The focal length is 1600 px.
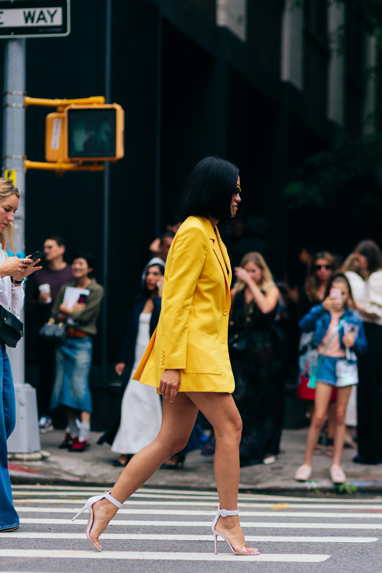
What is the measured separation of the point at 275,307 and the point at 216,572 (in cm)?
858

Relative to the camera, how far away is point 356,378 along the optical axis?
15.1 metres

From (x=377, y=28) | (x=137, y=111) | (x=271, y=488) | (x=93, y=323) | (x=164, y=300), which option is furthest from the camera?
(x=377, y=28)

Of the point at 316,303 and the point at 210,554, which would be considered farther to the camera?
the point at 316,303

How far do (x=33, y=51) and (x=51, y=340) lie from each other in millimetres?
3861

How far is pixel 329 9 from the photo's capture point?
3874 centimetres

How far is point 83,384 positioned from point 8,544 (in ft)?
28.9

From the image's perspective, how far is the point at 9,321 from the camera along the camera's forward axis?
373 inches

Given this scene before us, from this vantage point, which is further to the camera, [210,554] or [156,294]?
[156,294]

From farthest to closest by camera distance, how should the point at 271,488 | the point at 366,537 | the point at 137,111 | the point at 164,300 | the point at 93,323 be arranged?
the point at 137,111 > the point at 93,323 > the point at 271,488 > the point at 366,537 > the point at 164,300

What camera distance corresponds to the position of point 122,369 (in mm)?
16368

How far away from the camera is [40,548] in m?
8.70

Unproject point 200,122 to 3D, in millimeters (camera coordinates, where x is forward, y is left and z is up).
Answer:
(26429, -161, 2717)

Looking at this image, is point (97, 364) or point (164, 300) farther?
point (97, 364)

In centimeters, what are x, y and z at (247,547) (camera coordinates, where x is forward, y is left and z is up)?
(850, -30, -139)

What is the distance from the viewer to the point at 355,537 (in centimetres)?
987

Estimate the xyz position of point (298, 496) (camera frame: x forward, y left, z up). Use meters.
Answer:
(14.39, -0.97, -1.89)

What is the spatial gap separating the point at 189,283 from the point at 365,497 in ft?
21.7

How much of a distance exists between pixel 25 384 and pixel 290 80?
19580 millimetres

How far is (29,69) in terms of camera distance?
20426mm

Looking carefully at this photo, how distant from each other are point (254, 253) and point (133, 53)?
18.4 feet

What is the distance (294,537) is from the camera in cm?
977

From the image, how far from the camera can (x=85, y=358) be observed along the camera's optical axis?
58.6ft
